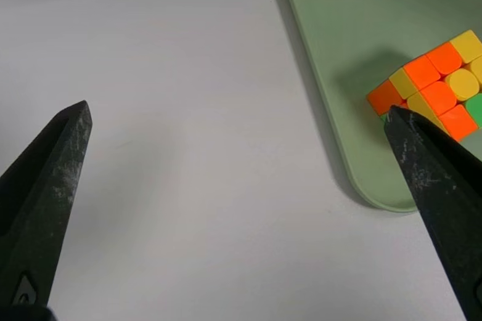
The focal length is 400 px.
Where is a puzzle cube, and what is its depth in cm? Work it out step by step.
Position in the image: (451, 85)
Edges: (418, 57), (468, 134)
Size in pixels = sqrt((468 - 418)^2 + (134 - 57)^2) = 92 px
Physical size ≈ 5.4 cm
Depth = focal length * physical size / size in pixels = 400 * 5.4 / 92 = 23.5 cm
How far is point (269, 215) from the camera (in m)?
0.275
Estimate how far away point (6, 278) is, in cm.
6.8
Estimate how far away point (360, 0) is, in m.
0.315
